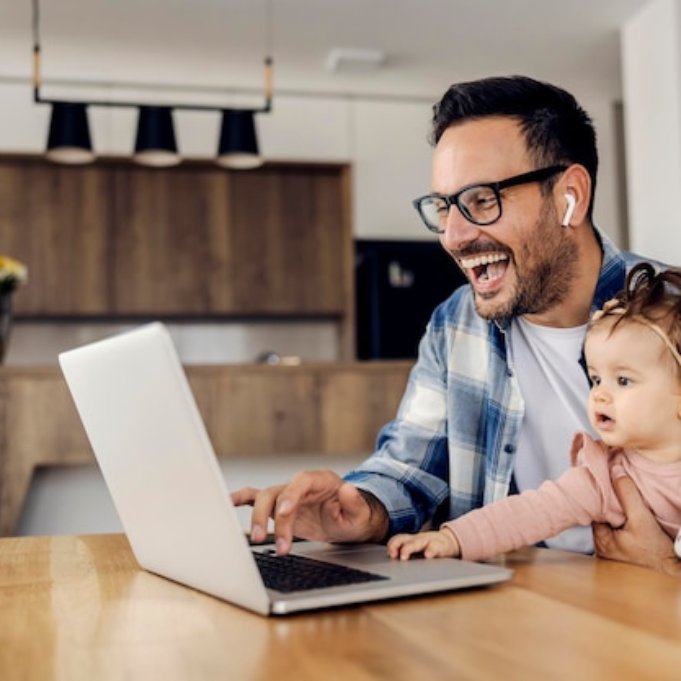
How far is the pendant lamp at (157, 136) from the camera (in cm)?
437.9
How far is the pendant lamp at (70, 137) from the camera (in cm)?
432.0
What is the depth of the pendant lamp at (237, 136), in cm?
446.9
